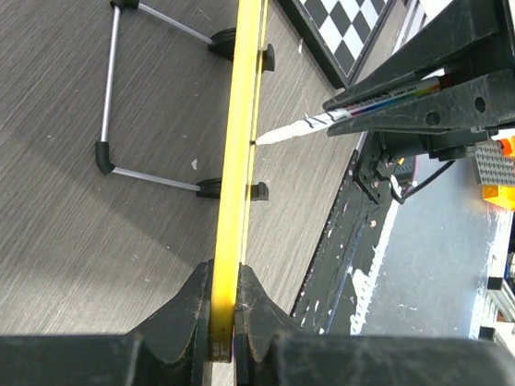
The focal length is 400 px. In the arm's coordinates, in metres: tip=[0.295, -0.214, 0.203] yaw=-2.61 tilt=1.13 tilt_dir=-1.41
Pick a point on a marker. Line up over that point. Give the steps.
Marker: at (320, 122)
Where the gripper would land: (69, 273)
Gap right in the picture ≈ 0.116 m
Gap up in the picture ≈ 0.101 m
Picture right, in the arm's axes = (cos(yaw), sin(yaw)) = (cos(-2.61), sin(-2.61)) = (-0.862, -0.507)
Picture up, in the arm's axes = (-sin(yaw), cos(yaw)) = (0.507, -0.862)
Move = gap right × picture right + gap up × picture up = 0.116 × (-0.862, -0.507) + 0.101 × (0.507, -0.862) = (-0.049, -0.146) m
Target = tip + move = (0.295, -0.214) + (-0.049, -0.146) = (0.246, -0.360) m
Distance to move = √((-0.049)² + (-0.146)²) = 0.154 m
Lined up before the move (within 0.02 m)? 0.154 ≥ 0.02, so no
